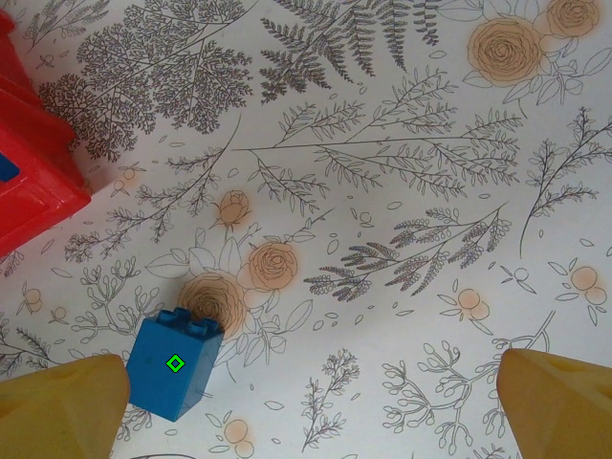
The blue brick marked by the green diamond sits 10.3 cm from the gripper's fingertips.
